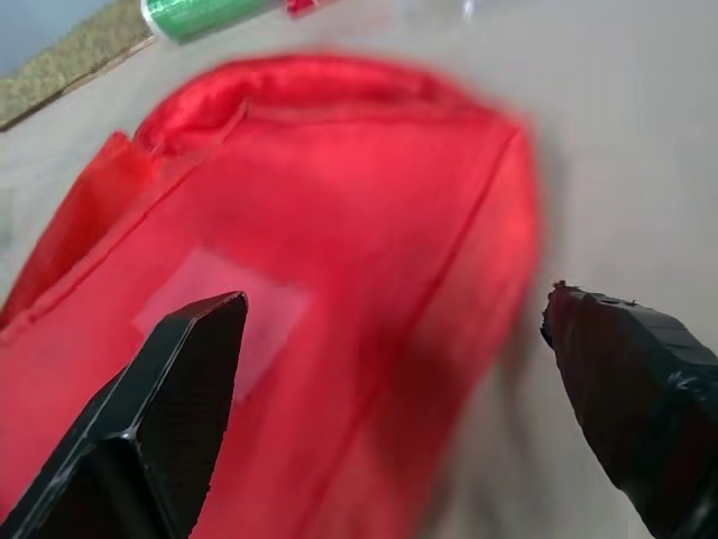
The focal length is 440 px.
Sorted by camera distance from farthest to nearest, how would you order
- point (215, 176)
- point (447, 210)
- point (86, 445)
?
1. point (215, 176)
2. point (447, 210)
3. point (86, 445)

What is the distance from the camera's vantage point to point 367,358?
131mm

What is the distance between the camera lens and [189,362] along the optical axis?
0.229 ft

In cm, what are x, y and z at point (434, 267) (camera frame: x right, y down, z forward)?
(2.5, 0.0, 13.7)

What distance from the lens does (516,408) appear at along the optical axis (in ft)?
0.38

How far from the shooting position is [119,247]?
0.20 meters

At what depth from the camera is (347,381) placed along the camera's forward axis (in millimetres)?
129

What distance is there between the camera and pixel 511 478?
0.357 ft

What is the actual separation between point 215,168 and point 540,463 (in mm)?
177

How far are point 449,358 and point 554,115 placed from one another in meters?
0.11

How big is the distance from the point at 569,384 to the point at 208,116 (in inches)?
8.59

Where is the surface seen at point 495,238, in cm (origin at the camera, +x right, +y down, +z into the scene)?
(4.5, -1.0, 14.0)

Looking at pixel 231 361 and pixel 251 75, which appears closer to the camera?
pixel 231 361

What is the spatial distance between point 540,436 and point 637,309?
0.161ft

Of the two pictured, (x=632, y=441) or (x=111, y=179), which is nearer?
(x=632, y=441)

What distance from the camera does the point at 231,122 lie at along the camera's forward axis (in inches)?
8.83

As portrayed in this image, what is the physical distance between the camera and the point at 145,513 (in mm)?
60

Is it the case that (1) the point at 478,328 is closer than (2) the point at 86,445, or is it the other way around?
(2) the point at 86,445

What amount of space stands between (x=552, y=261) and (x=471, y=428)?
56 mm

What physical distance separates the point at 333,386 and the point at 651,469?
3.20 inches

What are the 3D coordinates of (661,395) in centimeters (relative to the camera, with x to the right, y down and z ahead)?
(4.5, 1.8, 6.3)

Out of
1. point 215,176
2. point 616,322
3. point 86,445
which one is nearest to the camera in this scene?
point 86,445

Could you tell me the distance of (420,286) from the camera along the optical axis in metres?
0.14
